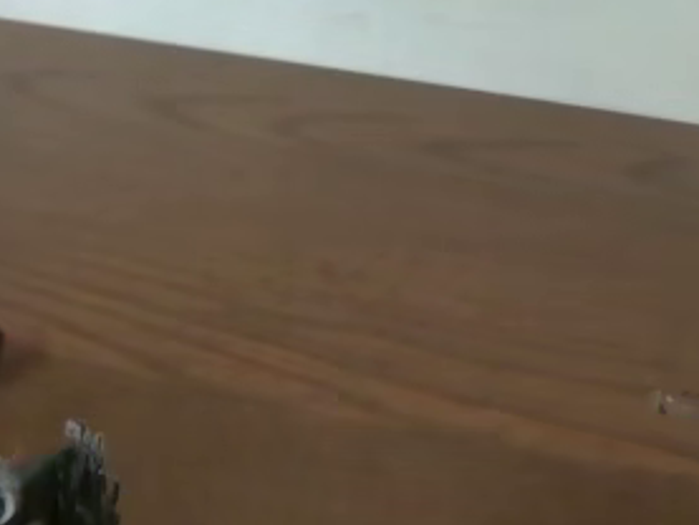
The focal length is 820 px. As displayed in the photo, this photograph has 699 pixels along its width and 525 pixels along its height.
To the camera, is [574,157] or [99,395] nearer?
[99,395]

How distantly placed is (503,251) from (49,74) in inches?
14.73

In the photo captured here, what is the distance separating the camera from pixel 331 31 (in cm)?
62.5

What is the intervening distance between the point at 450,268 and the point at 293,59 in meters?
0.296

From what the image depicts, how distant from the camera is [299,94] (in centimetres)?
60.1

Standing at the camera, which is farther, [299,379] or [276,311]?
[276,311]

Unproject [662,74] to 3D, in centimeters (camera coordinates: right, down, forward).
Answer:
(22.4, -13.4, 55.1)

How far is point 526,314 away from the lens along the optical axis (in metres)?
0.388

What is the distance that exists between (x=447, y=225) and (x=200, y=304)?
14.0 cm

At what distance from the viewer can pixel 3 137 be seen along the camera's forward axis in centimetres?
54.0

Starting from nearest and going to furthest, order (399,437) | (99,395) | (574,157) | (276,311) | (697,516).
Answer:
(697,516), (399,437), (99,395), (276,311), (574,157)

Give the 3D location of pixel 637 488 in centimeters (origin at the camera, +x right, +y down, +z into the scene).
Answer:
(10.9, 8.6, 30.0)

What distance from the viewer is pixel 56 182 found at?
0.495 meters

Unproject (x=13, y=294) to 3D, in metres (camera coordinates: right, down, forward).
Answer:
(-0.151, 0.014, 0.409)

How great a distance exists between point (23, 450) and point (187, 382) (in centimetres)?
6.2

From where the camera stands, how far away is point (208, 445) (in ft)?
1.076

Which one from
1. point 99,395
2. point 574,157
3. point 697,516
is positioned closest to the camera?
point 697,516

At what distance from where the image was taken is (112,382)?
1.173ft

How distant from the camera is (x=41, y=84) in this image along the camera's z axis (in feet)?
1.990

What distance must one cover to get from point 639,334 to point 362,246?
15.1cm

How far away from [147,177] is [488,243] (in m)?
0.202

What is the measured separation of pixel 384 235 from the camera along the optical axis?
44.7cm

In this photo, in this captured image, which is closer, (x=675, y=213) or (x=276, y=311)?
(x=276, y=311)
